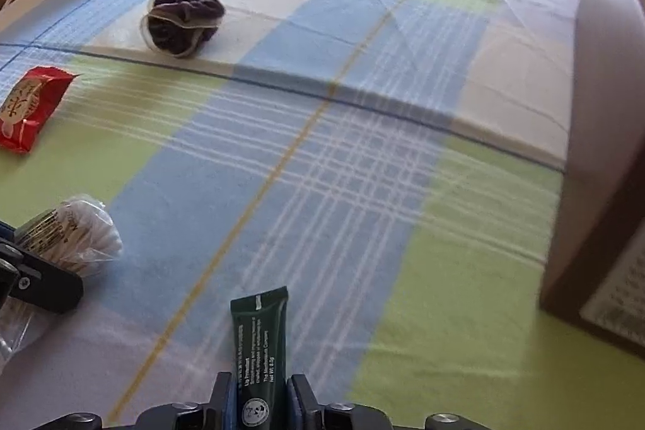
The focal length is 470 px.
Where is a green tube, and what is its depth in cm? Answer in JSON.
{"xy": [260, 316], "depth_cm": 16.2}
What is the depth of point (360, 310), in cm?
18.7
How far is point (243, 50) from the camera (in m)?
0.301
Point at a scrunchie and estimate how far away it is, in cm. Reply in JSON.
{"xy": [183, 20], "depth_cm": 27.6}
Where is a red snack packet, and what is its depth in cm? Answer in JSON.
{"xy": [35, 97], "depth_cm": 26.0}
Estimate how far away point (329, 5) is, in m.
0.333
